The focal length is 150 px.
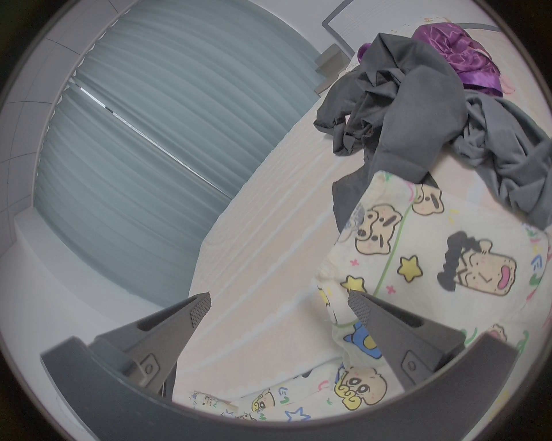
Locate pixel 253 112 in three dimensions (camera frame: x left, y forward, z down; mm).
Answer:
(180, 1020, -862)

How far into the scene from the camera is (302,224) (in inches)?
9.61

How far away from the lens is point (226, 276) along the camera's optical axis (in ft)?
1.18

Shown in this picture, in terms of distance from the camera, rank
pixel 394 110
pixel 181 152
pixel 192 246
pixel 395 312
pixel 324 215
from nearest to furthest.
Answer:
pixel 395 312 → pixel 394 110 → pixel 324 215 → pixel 181 152 → pixel 192 246

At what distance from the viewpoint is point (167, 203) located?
1.08 m

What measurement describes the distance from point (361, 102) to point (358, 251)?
0.21 meters

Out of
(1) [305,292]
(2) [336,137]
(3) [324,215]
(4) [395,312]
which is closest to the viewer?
(4) [395,312]

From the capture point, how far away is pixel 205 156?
1.04m

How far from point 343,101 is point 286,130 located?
3.568 ft

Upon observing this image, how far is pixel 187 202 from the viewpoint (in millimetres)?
1122

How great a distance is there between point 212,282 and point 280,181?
1.256 feet

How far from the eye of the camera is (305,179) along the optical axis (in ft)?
1.06

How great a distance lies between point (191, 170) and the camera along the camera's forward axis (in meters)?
1.03

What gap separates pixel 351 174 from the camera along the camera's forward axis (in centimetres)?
20.5

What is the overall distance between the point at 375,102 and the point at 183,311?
0.29 m

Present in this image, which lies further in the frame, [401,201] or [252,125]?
[252,125]

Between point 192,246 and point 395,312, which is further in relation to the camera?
point 192,246

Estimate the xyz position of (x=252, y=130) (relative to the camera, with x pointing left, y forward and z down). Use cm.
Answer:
(18.2, 106.9, -72.2)

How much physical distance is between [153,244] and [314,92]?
6.843ft

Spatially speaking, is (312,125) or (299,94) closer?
(312,125)

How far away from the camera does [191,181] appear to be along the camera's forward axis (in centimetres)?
107.4

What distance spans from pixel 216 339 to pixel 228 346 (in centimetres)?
5.3

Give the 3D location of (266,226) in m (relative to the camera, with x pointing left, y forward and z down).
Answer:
(0.022, 0.347, 0.014)
